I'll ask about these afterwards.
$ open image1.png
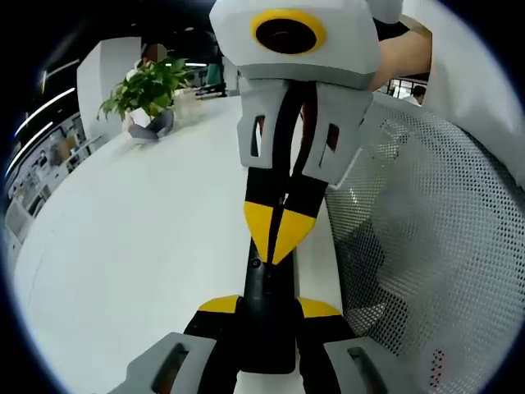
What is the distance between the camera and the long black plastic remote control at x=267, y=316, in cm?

~9.5 cm

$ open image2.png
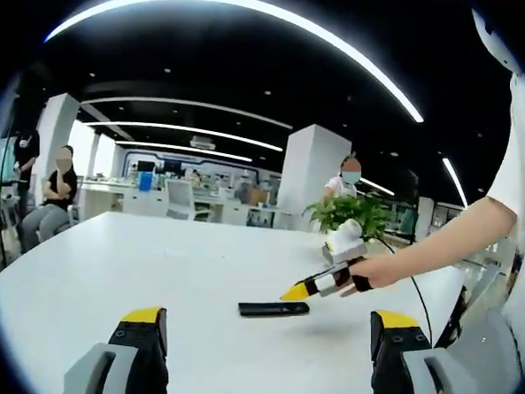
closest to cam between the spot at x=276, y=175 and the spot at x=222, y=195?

the spot at x=222, y=195

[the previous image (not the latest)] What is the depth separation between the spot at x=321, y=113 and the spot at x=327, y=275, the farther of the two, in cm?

~5.7 cm

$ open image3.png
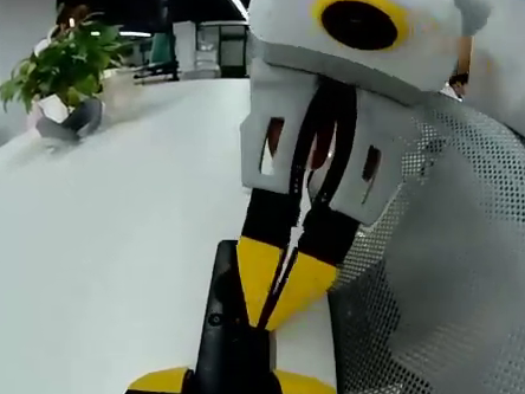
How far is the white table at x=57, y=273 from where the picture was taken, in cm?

~15.2 cm

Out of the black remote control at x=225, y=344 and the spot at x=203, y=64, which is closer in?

the black remote control at x=225, y=344

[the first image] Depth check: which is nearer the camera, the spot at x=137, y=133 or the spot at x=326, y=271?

the spot at x=326, y=271

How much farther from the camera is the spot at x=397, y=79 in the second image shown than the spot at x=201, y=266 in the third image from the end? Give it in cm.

114.6 cm

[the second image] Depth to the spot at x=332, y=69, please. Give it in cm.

~163.5 cm

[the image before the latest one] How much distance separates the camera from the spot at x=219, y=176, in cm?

~445.7 cm

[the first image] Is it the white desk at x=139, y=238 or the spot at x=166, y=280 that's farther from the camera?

the white desk at x=139, y=238

